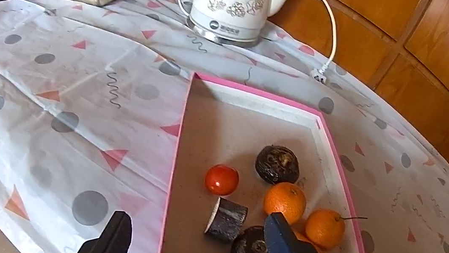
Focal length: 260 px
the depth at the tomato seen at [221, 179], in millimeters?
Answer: Maybe 221 mm.
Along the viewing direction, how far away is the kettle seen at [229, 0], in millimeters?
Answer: The depth is 401 mm.
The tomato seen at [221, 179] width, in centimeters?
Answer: Approximately 3.0 cm.
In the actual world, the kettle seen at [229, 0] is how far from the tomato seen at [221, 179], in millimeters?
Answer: Roughly 337 mm.
